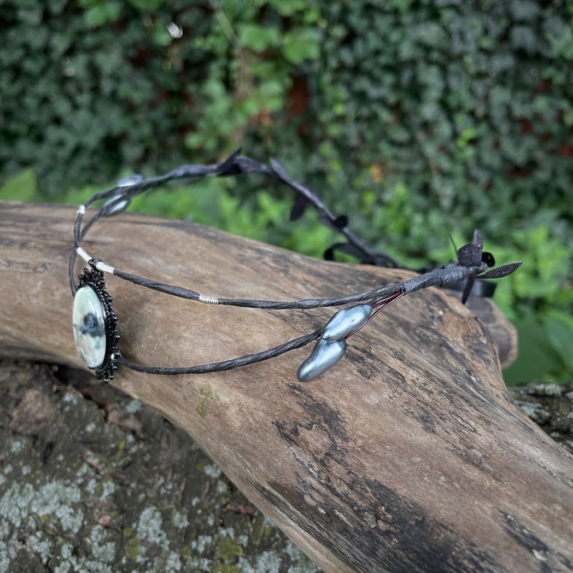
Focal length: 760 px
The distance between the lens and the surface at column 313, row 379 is 26.2cm.
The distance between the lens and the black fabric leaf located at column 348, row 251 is 38.4cm.
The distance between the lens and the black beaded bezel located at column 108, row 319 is 27.8cm.
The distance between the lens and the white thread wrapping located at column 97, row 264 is 28.7cm.
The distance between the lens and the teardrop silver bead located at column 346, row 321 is 25.5cm.
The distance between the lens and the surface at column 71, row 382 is 32.7cm.
